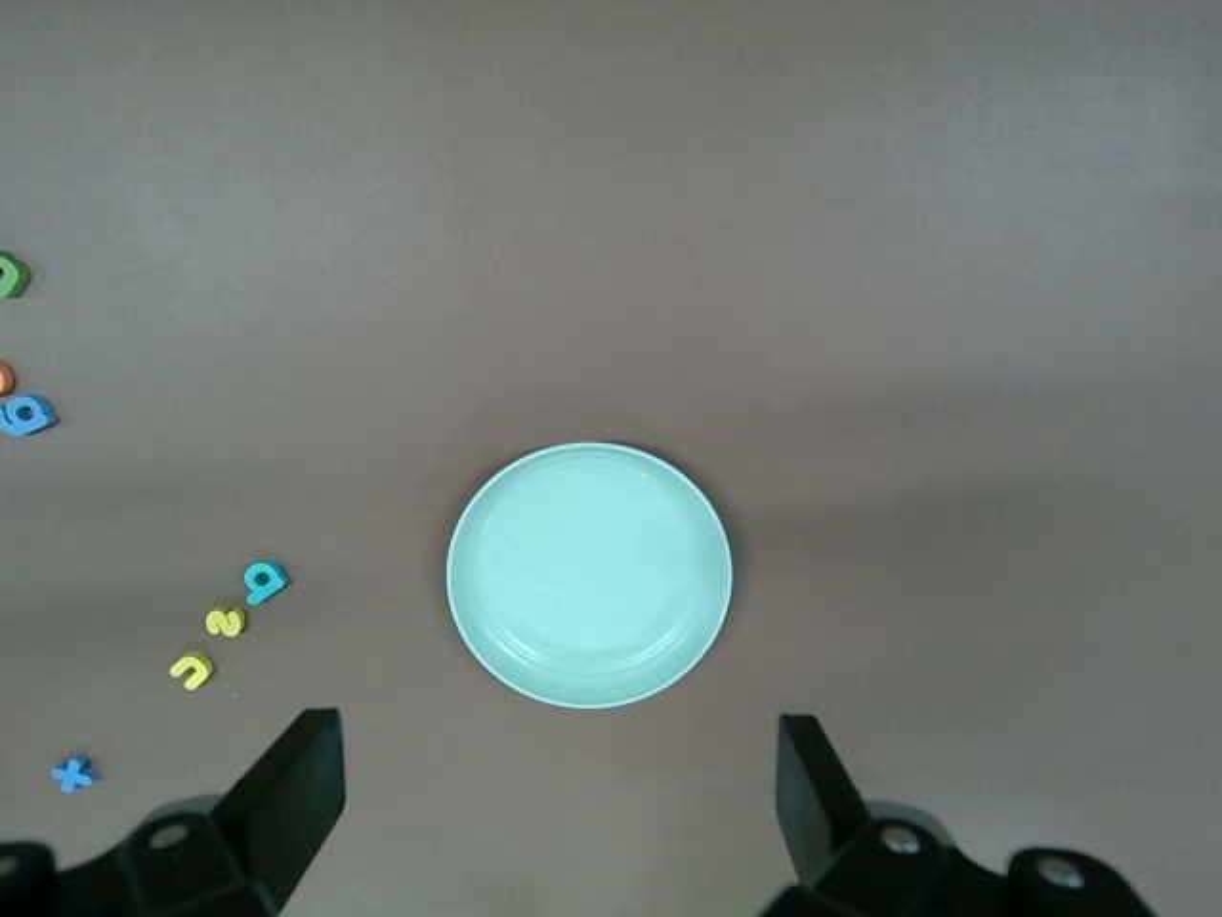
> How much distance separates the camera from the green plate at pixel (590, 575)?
~0.534 m
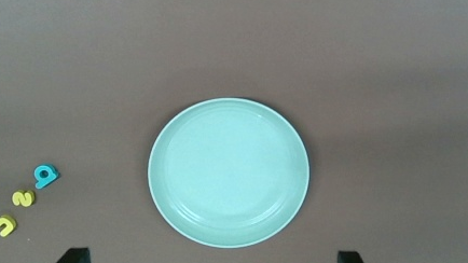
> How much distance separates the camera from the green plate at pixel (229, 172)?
~0.534 m
